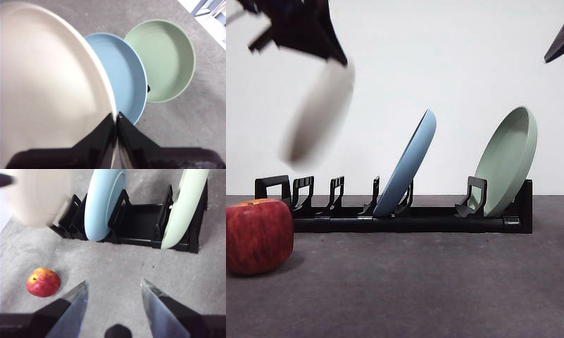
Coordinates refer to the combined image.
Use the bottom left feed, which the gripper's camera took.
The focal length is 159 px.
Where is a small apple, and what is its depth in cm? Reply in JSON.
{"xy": [43, 282], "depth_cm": 38.2}
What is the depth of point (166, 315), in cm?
8.5
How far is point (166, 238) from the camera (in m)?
0.23
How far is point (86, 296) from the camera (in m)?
0.12
